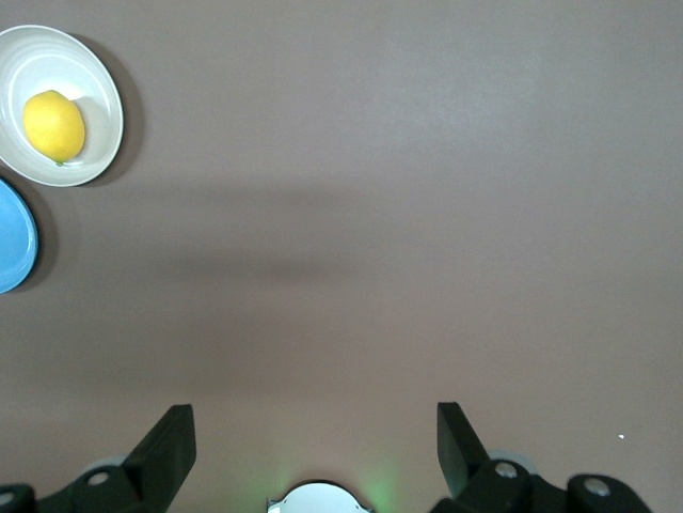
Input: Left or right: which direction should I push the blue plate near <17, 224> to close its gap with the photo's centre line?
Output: Right.
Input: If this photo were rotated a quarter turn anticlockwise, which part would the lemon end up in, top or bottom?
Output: Bottom.
